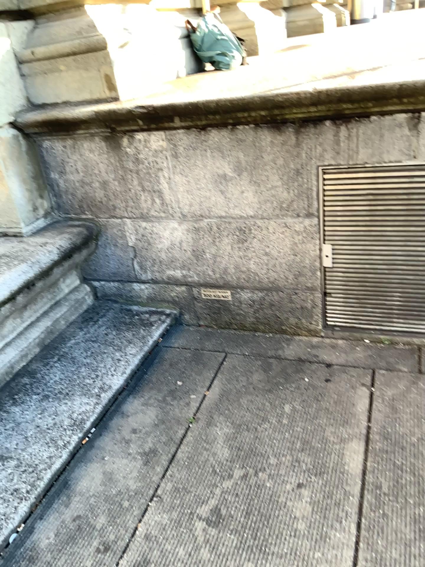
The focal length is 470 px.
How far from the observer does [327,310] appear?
2.45m

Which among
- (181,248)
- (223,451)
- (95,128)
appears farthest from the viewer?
(181,248)

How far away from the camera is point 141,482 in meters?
1.86

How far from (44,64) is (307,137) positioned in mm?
1443

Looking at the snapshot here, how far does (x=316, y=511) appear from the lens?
5.38 feet

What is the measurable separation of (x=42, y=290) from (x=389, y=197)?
1695 mm

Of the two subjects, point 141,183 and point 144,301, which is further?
point 144,301

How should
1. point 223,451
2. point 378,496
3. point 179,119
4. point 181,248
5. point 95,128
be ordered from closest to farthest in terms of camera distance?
point 378,496 < point 223,451 < point 179,119 < point 95,128 < point 181,248

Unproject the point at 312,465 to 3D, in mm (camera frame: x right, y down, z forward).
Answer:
(391, 729, 1820)

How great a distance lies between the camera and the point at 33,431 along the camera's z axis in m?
2.04

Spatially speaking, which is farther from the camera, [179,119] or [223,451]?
[179,119]

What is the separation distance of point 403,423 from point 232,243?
116 centimetres

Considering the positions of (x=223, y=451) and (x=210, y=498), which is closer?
(x=210, y=498)

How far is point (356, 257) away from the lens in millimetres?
2244

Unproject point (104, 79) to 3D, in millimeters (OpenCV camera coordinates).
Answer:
(-536, -985, 2338)

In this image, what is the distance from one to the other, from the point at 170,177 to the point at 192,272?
0.55 metres

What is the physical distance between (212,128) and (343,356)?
4.28 feet

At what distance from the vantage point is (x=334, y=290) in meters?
2.37

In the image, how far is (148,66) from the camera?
8.11ft

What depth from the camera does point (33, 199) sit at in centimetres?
254

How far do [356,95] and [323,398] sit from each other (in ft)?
4.32

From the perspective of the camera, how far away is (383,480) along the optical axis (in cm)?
171

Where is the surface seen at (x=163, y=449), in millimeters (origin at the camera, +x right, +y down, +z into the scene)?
(-204, 737, 2006)
